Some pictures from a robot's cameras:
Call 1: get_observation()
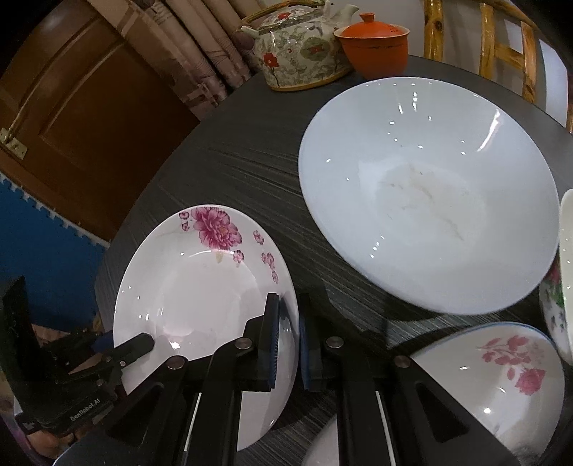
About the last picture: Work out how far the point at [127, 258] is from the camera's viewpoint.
Looks like 22.9 cm.
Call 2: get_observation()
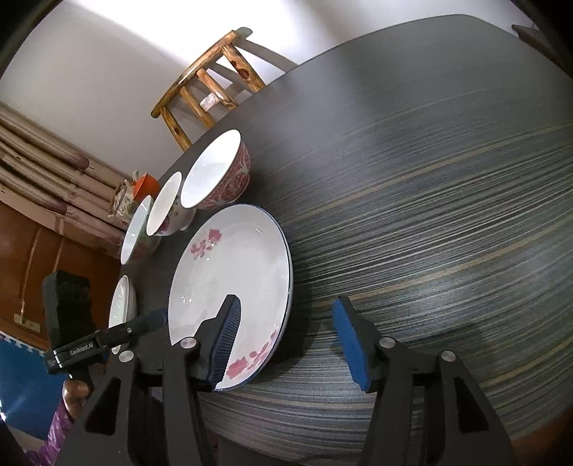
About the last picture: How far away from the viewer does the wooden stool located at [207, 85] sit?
I'd say 48.5 cm.
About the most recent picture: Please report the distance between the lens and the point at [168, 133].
About 68.7 cm from the camera.
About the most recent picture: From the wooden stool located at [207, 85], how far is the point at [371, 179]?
approx 59.1 cm
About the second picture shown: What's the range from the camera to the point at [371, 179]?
Looks like 16.7 cm.
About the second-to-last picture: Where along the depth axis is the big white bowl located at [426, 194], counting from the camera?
Depth: 11.8 cm.
